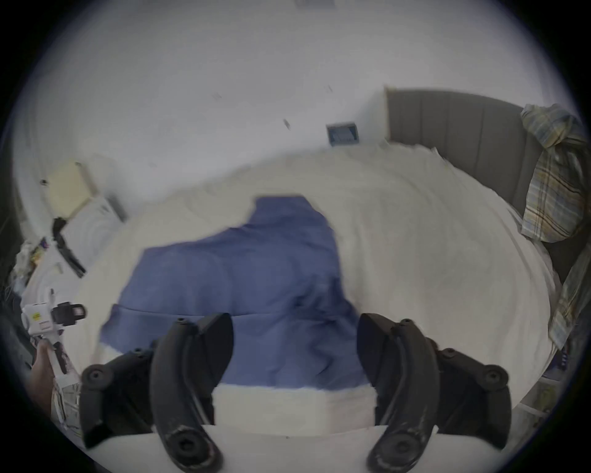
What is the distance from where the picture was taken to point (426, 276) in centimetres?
22.2

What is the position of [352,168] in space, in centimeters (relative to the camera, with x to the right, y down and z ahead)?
(19.7, -23.5, 55.7)

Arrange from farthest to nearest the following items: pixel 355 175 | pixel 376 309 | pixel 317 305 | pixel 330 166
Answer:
pixel 330 166
pixel 355 175
pixel 317 305
pixel 376 309

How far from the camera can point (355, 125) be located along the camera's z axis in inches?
33.41

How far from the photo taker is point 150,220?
2.518ft

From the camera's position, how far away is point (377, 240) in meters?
0.300

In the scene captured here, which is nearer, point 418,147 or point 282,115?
point 418,147

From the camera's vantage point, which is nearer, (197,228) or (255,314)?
(255,314)

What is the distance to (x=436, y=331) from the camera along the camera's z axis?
0.527 feet

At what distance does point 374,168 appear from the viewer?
1.700 feet

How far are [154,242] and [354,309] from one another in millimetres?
708

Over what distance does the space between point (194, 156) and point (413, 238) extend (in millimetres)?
1190

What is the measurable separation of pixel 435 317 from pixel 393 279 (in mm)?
88

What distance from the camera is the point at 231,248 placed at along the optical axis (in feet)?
1.239

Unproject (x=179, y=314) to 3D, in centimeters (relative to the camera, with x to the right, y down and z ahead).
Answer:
(-23.1, 15.5, 27.9)

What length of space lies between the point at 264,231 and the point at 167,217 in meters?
0.640

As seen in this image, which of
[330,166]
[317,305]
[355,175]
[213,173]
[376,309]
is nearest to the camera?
[376,309]

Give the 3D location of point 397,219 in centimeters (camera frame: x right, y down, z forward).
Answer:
(21.2, -3.6, 32.4)

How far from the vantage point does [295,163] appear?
2.478 ft

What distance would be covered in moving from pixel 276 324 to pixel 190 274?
249 mm

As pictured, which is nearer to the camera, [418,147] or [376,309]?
[376,309]

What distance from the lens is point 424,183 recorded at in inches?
15.08

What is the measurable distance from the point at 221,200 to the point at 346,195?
46.8 cm
